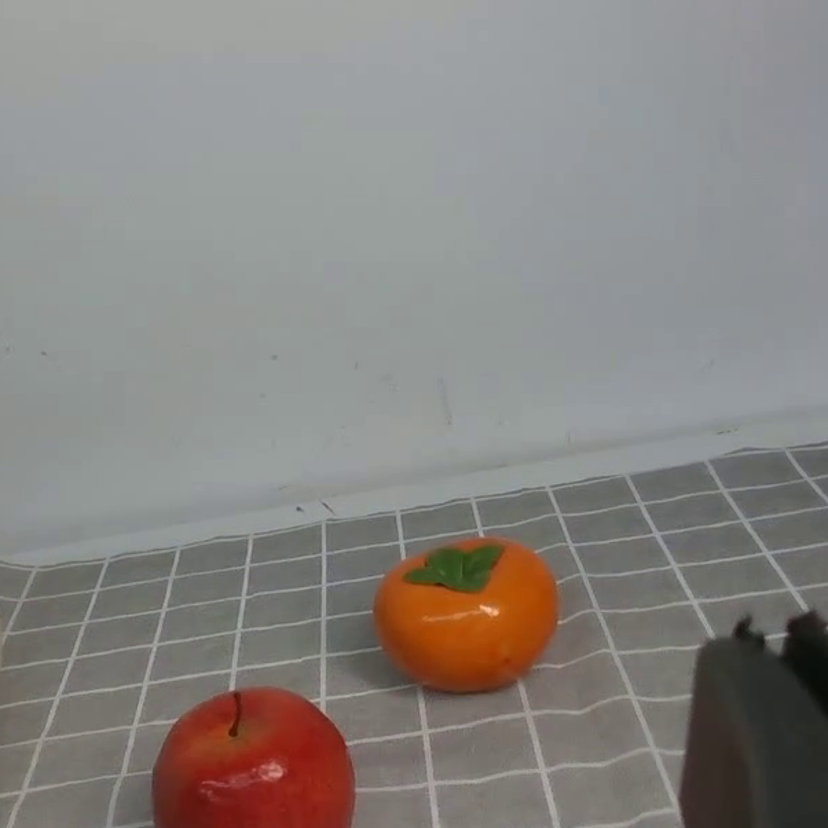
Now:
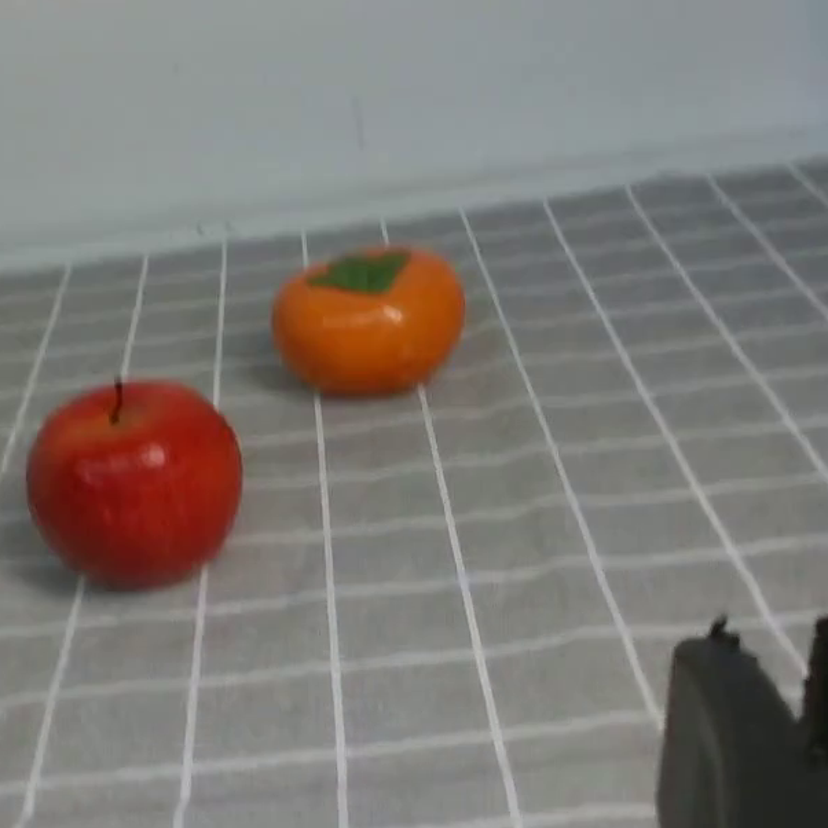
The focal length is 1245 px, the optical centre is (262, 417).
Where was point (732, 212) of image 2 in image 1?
[813, 490]
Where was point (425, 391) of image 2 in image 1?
[524, 684]
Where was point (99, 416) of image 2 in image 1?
[219, 728]
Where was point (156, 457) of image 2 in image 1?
[273, 773]
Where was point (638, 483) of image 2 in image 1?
hidden
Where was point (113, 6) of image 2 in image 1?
[219, 323]
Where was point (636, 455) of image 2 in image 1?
hidden
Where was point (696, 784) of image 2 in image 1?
on the gripper
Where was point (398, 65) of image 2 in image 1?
[481, 364]
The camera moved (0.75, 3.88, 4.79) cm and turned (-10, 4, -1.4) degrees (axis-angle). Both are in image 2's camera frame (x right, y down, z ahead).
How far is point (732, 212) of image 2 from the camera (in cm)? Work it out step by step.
Match in image 1: (813, 490)
Lens distortion: small
Corrected for the turn = (813, 490) rotated by (10, -4, 1.4) degrees = (715, 285)
Disparity in y = 285 - 212 = 73 px
Pixels from centre = 285 - 417 = -132 px
Depth = (focal length · move down - pixels from centre · move ahead) / disparity = (1245 · 3.88 - (-132) · 4.79) / 73 = (4830.6 - (-632.28)) / 73 = 5462.88 / 73 = 74.8 cm
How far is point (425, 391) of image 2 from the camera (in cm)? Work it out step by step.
Match in image 1: (524, 684)
Lens distortion: small
Corrected for the turn = (524, 684) rotated by (10, -4, 1.4) degrees = (426, 466)
Disparity in y = 466 - 391 = 75 px
Pixels from centre = 466 - 417 = 49 px
Depth = (focal length · move down - pixels from centre · move ahead) / disparity = (1245 · 3.88 - 49 · 4.79) / 75 = (4830.6 - 234.71) / 75 = 4595.89 / 75 = 61.3 cm
